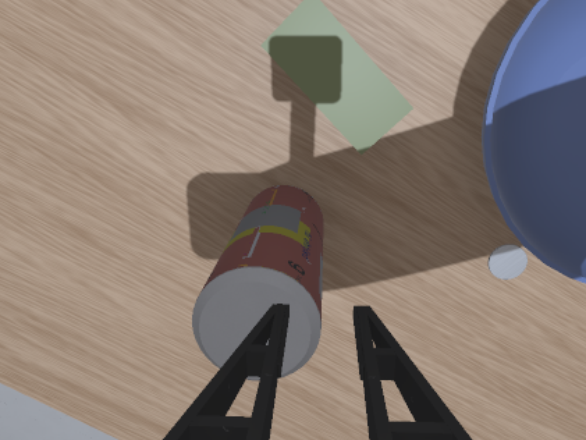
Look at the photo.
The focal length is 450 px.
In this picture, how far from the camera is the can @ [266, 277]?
~17.4cm
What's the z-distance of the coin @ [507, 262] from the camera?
~30.3cm
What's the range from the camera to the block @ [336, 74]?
~25.4cm
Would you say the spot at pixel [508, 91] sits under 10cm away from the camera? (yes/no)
no
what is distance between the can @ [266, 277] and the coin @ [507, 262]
~20.3cm
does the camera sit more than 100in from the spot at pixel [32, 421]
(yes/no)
no
